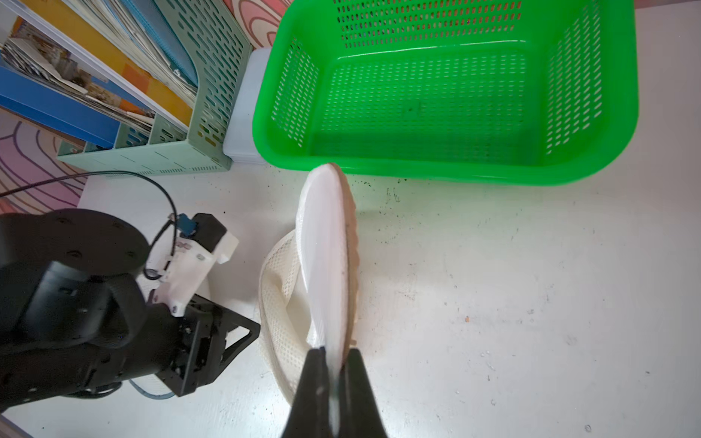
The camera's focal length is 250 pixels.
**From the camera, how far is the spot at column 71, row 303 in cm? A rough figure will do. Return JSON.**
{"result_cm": 15}

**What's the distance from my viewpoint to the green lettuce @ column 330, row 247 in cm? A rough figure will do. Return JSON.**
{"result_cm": null}

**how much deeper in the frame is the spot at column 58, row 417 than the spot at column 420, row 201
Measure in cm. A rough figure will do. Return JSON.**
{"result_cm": 6}

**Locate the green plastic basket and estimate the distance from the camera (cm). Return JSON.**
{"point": [459, 173], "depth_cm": 24}

